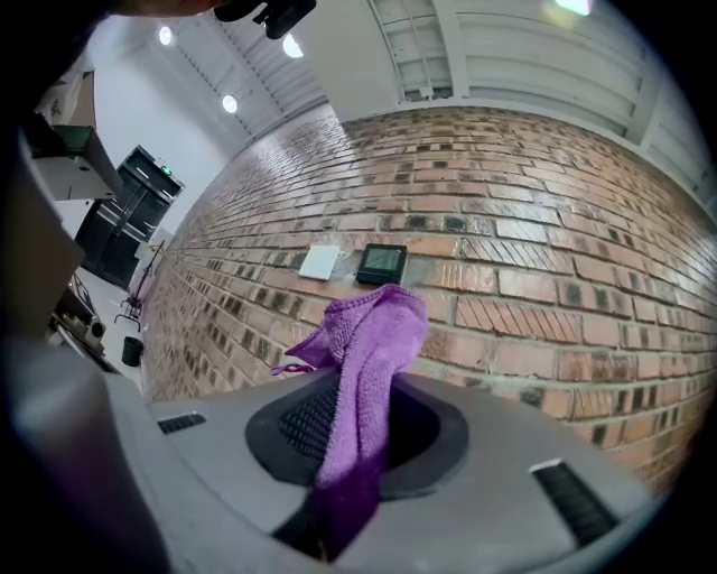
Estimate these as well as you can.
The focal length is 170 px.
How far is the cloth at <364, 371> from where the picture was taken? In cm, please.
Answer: It's about 8.7 centimeters away.
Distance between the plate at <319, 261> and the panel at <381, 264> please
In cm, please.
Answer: Straight line: 15.9 centimeters.
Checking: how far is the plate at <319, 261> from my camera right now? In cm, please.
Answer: Around 40.5 centimeters.
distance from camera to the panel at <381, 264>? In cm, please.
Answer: 33.0 centimeters, roughly.
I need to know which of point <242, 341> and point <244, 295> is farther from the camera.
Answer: Probably point <244, 295>.
